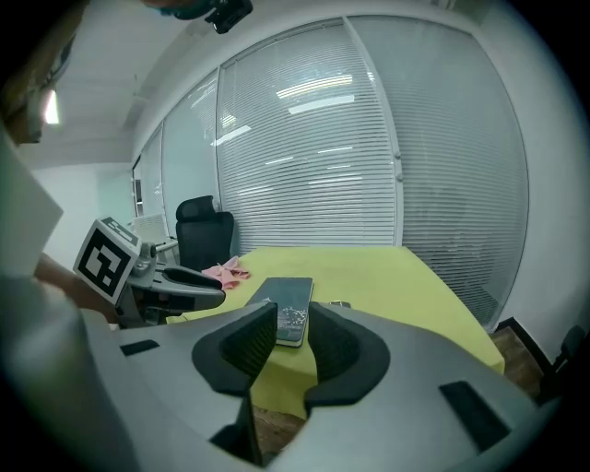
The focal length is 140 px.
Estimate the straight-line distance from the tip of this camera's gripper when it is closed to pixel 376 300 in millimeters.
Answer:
268

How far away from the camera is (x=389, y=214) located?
1.896ft

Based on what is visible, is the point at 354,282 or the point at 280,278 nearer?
the point at 354,282

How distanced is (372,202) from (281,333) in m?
0.63

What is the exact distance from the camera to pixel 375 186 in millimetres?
576

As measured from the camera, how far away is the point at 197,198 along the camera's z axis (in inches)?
32.97

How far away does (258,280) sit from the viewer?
425 mm

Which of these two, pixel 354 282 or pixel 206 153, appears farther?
pixel 206 153

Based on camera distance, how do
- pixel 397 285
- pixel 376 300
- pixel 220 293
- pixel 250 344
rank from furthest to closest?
pixel 397 285
pixel 376 300
pixel 220 293
pixel 250 344

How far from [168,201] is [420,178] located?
6.966ft

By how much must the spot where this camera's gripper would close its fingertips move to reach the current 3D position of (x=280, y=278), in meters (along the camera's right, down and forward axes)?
(-0.039, 0.083, 0.293)

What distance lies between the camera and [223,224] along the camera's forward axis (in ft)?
2.80

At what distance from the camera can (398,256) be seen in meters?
0.47

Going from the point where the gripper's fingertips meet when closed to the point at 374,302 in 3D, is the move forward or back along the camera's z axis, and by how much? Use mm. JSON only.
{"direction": "forward", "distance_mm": 160}

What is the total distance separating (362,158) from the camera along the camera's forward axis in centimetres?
56.8

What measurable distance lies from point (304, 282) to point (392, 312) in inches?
8.77

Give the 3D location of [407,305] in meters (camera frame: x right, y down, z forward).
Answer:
(0.239, 0.155, 0.230)

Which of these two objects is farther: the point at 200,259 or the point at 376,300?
the point at 200,259

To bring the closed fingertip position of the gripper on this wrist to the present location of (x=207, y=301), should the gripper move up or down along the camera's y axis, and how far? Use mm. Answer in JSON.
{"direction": "down", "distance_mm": 38}

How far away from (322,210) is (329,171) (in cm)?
19.4

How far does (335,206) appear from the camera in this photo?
66.1 cm

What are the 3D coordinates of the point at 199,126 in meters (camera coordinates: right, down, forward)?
(-0.814, -0.897, 0.861)

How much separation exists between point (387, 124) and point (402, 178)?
0.27 m

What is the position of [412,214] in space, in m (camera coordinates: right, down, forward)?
(0.553, -0.089, 0.546)

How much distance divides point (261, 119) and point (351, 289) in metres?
0.97

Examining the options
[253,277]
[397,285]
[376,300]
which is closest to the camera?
[376,300]

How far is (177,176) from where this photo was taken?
3.495 ft
